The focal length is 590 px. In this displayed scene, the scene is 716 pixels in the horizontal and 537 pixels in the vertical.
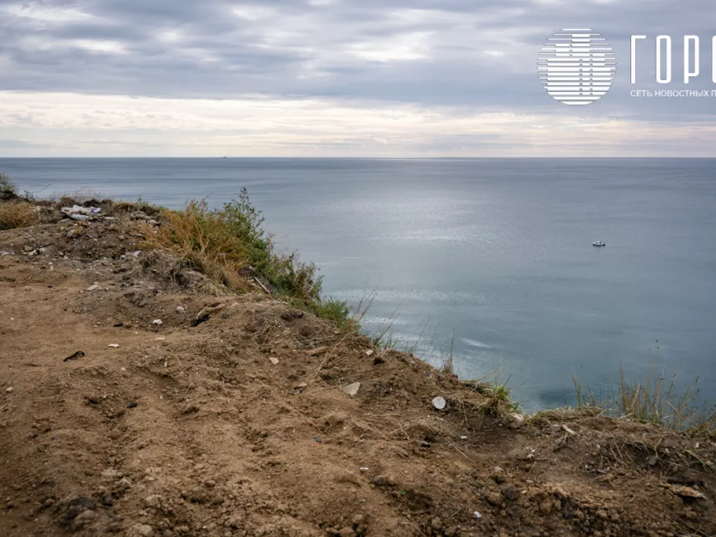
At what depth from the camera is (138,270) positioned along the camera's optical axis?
6.96 metres

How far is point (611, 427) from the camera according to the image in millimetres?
3857

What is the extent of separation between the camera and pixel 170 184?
2655 inches

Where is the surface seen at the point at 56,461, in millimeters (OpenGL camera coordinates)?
(-1638, -1046, -3244)

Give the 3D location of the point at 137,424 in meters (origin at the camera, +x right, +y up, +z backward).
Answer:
(-1.36, -0.97, -3.68)

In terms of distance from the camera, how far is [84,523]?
2821mm

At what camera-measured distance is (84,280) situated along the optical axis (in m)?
6.94

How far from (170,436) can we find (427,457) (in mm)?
1566

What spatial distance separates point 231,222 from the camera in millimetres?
11124

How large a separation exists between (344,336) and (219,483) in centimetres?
220

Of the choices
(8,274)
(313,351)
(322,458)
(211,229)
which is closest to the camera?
(322,458)

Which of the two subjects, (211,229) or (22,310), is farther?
(211,229)

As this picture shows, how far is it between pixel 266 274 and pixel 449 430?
6.98 m

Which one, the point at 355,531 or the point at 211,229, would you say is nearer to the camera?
the point at 355,531

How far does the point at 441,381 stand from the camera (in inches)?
181

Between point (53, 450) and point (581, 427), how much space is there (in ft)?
10.6

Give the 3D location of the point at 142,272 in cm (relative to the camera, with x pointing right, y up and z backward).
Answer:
(-252, -5, -696)

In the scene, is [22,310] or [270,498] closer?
[270,498]

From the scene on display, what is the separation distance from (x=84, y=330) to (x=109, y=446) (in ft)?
7.02

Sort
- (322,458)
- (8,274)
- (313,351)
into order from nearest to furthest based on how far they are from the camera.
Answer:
(322,458)
(313,351)
(8,274)

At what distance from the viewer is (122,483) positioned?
122 inches

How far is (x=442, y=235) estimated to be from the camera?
1295 inches

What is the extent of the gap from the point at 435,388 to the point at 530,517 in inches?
57.1
